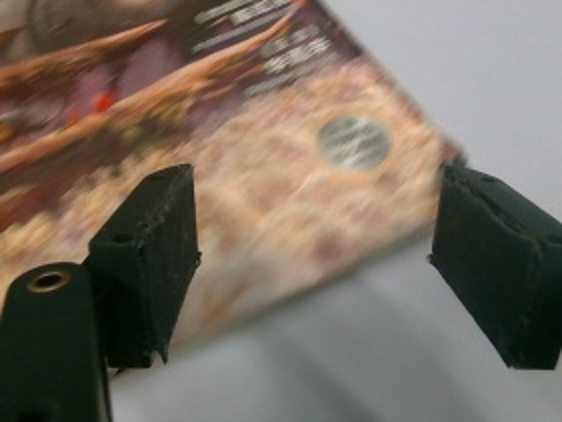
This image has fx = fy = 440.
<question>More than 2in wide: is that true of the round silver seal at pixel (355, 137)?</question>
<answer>No.</answer>
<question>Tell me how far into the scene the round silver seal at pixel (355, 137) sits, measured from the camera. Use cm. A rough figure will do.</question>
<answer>Approximately 15cm.</answer>
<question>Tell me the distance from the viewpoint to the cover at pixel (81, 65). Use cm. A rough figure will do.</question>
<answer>Its depth is about 17cm.</answer>
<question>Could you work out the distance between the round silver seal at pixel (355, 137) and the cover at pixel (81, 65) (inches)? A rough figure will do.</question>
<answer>Looks like 4in.</answer>
